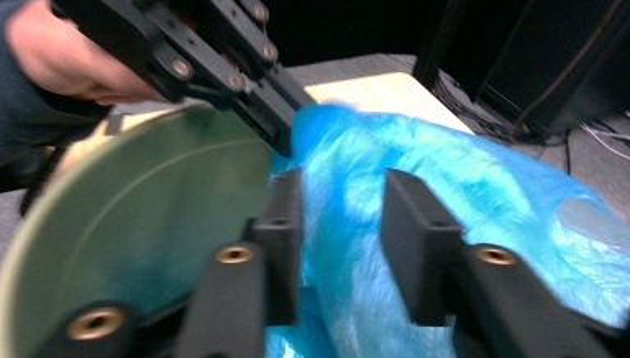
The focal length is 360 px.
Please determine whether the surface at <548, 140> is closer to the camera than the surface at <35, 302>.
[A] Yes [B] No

[B]

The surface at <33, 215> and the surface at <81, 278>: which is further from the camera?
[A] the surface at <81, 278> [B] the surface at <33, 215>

[A]

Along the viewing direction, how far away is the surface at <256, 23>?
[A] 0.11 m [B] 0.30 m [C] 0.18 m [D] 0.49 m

[C]

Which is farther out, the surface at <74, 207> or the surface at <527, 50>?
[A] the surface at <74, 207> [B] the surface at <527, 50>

[B]

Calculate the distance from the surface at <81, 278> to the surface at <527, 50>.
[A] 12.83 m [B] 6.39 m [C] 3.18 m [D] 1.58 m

[D]

